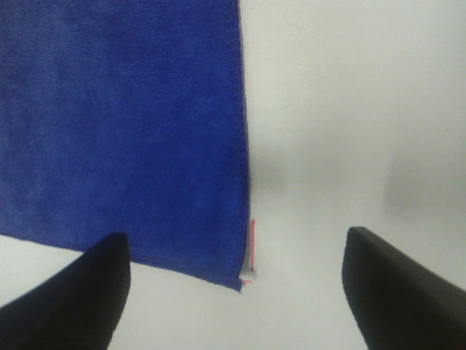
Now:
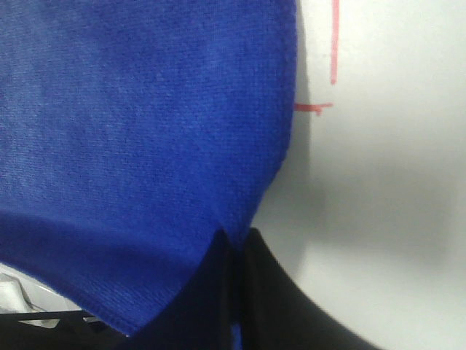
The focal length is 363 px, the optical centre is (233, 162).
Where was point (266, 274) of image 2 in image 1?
on the gripper
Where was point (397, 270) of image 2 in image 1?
out of view
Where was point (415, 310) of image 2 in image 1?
out of view
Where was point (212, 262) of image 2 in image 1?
on the gripper
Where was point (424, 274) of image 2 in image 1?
out of view
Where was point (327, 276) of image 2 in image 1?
out of view
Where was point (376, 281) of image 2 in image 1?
out of view
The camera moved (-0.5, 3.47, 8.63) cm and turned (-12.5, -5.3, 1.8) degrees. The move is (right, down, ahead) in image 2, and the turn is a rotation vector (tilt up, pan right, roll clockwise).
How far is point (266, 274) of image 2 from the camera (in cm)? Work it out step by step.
Match in image 1: it moves with the camera, so can't triangulate
Estimated depth ≈ 8.8 cm
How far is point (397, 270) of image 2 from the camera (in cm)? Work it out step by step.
Match in image 1: out of view, so can't triangulate
Estimated depth ≈ 12.0 cm
